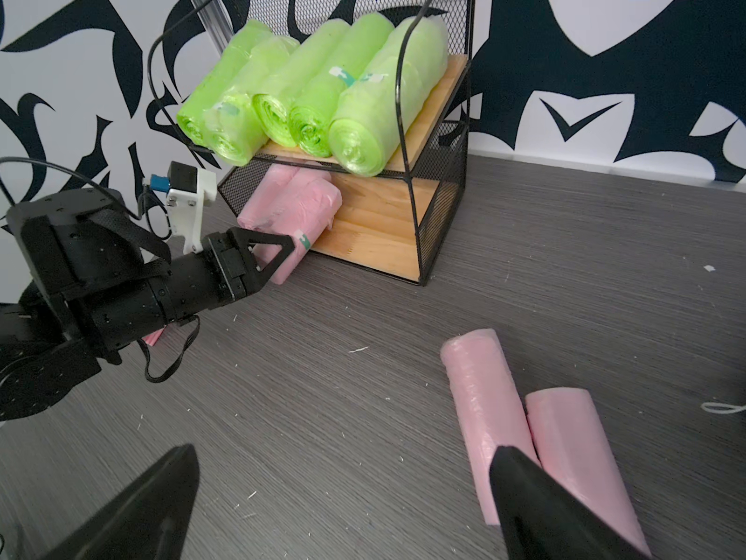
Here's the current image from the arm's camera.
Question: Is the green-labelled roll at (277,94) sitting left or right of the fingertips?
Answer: Left

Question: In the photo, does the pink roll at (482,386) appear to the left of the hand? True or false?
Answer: False

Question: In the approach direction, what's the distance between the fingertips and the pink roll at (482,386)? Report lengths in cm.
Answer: 14.1 centimetres

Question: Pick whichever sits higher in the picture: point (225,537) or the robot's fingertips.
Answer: The robot's fingertips

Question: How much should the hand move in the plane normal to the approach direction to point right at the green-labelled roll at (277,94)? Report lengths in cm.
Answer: 6.5 centimetres left, then 10.3 centimetres up

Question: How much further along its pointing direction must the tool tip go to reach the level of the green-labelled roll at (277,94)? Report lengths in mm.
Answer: 250 millimetres

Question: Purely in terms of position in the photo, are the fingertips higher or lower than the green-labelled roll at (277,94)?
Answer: Lower

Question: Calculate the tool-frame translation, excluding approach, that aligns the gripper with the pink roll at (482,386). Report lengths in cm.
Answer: 11.2 centimetres right, then 10.5 centimetres down

